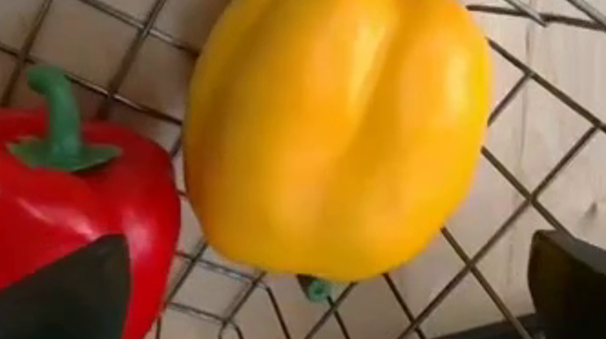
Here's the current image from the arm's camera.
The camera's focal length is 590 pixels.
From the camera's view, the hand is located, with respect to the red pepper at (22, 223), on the right.
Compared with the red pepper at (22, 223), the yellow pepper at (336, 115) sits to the right in the photo.
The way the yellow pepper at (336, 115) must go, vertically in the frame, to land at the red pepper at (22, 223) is down.
